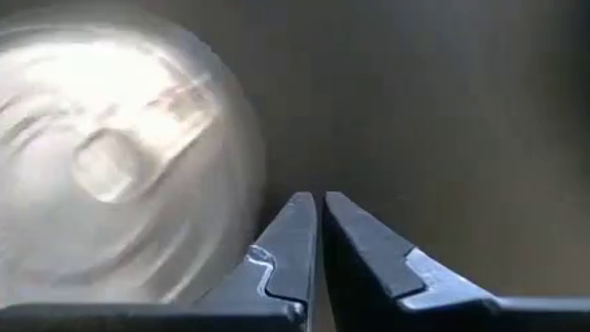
Operator: How far are the spot at pixel (339, 32) and the spot at pixel (559, 253) from each other? Use mm. No need to be exact. Tell me briefly.
Robot: ~117 mm
Operator: How much distance separates the camera from the spot at pixel (316, 150)? Use mm. No need to be exact. Tell me briefly.
Robot: It's 147 mm away.
Operator: Can you tell how much farther the camera is from the spot at pixel (559, 253) than from the spot at pixel (254, 26)? Use mm. No need to be exact. Tell me briefly.
Robot: About 23 mm.
Operator: What's the range from the camera to the spot at pixel (355, 166)? Use mm. No need to be exact. Tell me briefly.
Robot: Looks like 150 mm.
Operator: Estimate the real-world distance between the spot at pixel (325, 43) and the spot at pixel (253, 24). Use mm. No need to be exact. Tell me briefly.
Robot: Approximately 26 mm.
